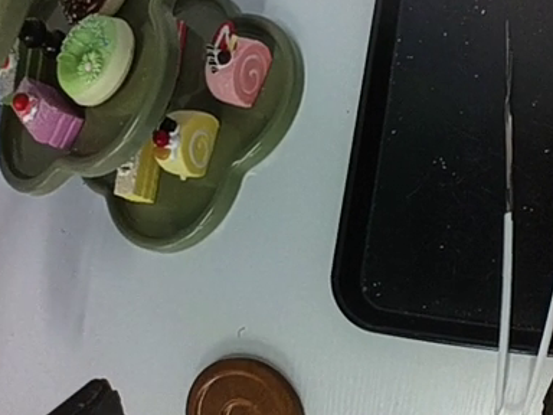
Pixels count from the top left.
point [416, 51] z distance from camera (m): 0.382
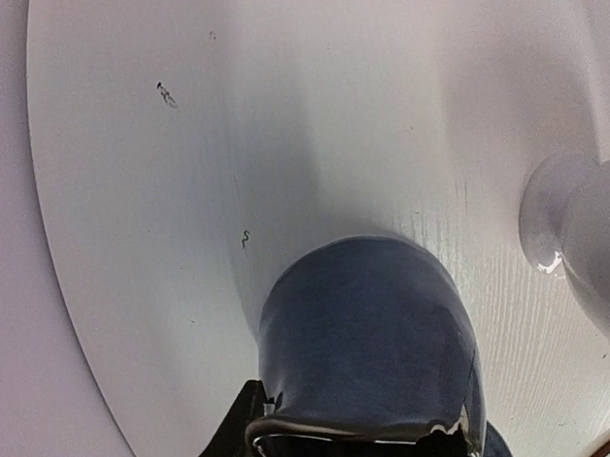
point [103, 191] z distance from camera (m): 0.140
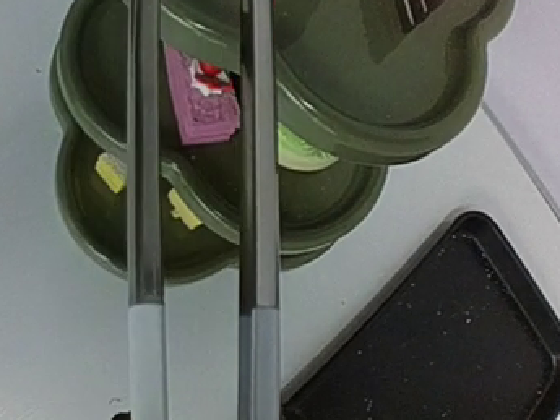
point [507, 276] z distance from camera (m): 0.546
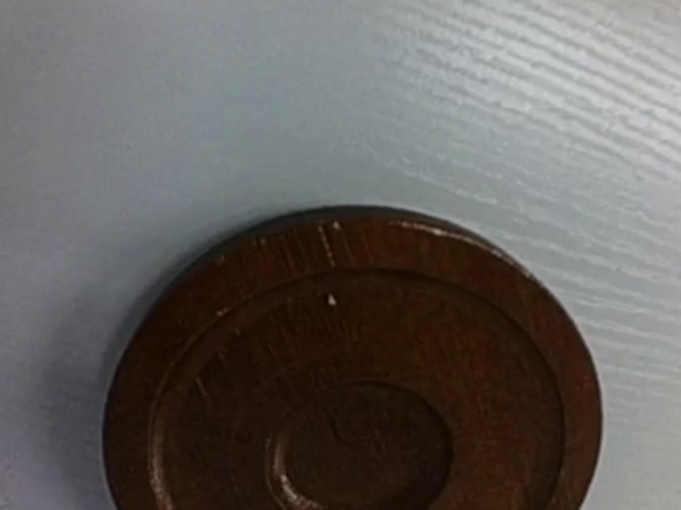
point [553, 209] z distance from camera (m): 0.137
